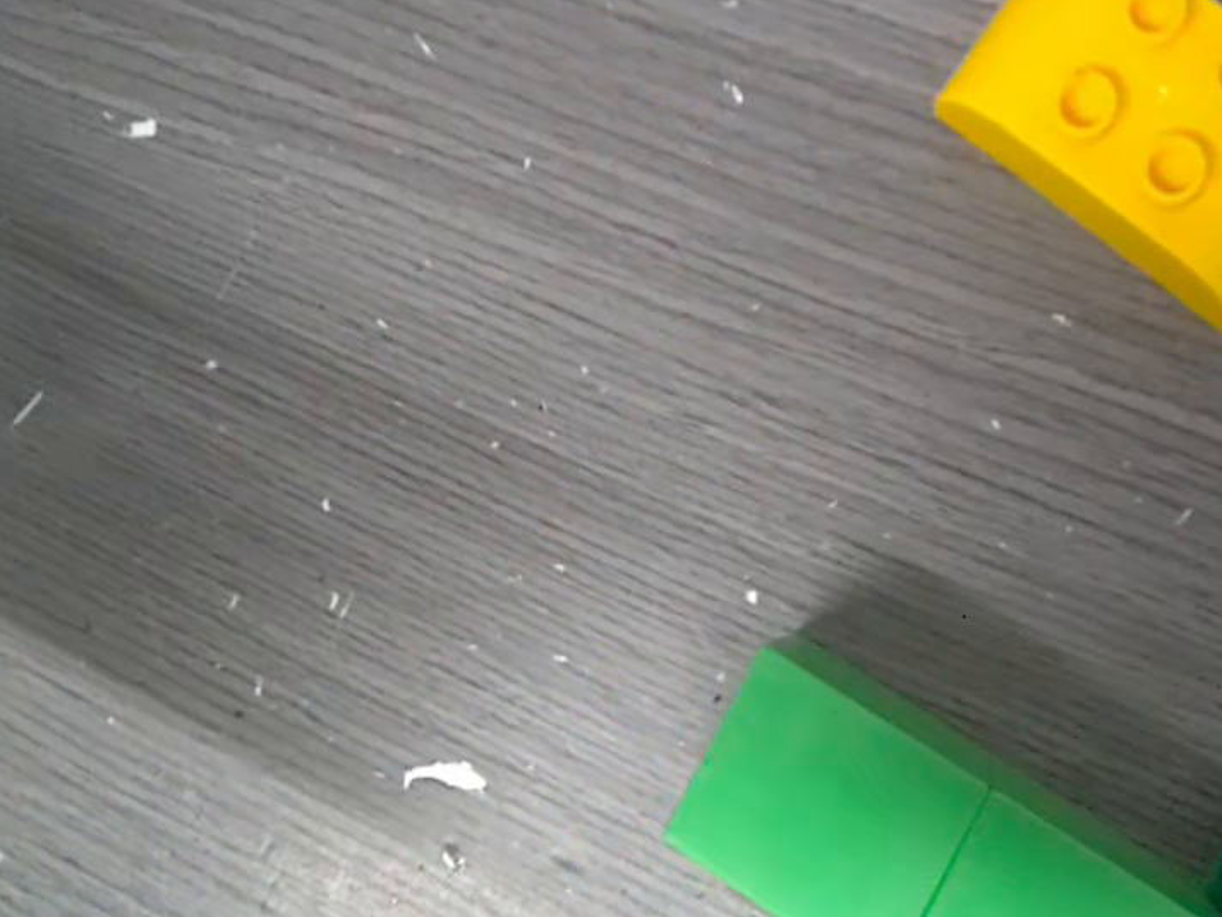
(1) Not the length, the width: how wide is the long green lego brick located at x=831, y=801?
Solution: 1.4 in
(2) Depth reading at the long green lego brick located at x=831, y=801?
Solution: 6.5 in
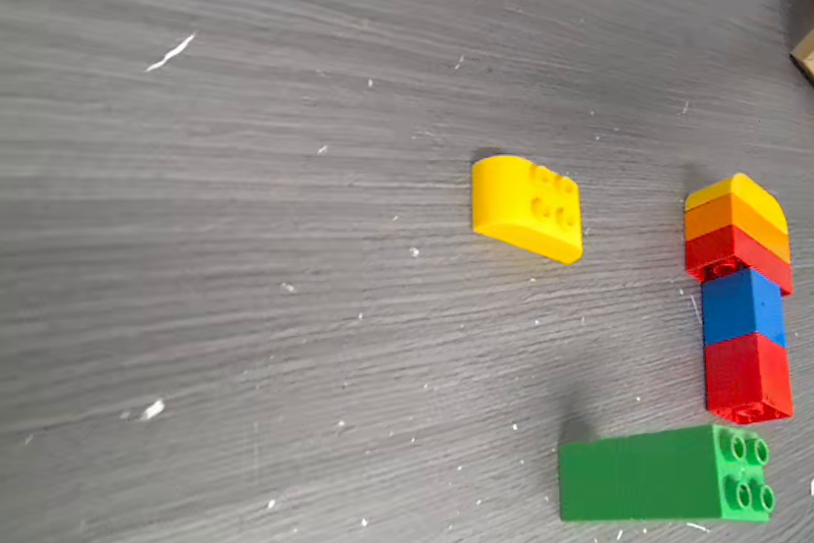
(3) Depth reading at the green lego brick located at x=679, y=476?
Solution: 9.6 in
